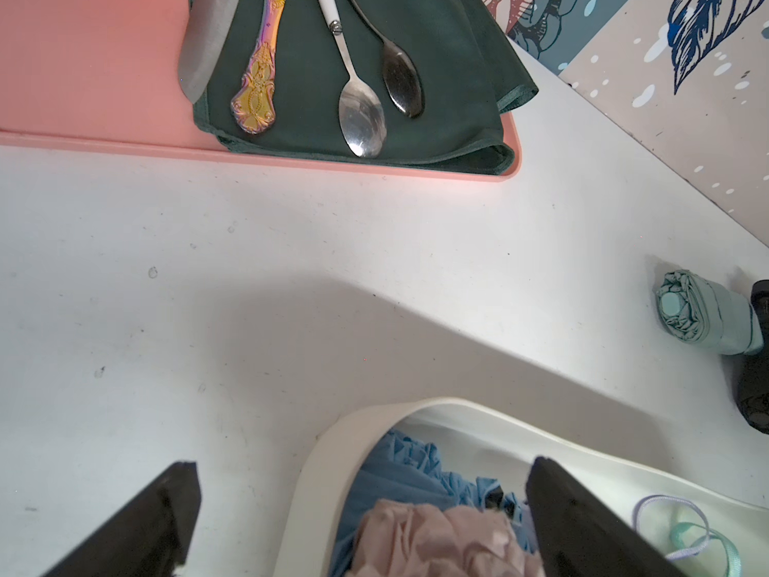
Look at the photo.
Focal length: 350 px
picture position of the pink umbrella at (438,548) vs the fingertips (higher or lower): lower
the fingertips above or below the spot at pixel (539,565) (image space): above
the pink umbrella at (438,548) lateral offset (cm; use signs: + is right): 2.1
